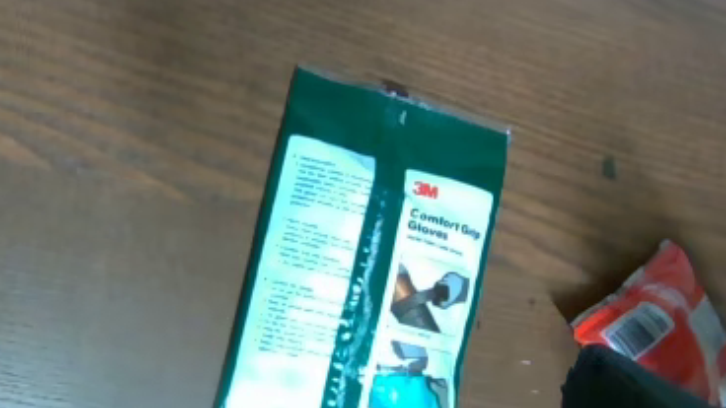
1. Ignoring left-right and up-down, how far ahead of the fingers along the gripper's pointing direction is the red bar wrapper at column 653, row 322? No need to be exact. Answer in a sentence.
The forward offset of the red bar wrapper at column 653, row 322 from the gripper's fingertips along the tool axis is 9 inches.
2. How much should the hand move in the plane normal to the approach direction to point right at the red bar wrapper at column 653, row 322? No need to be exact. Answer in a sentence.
To center the red bar wrapper at column 653, row 322 on the tool axis, the gripper moves 9 inches to the right and 7 inches down.
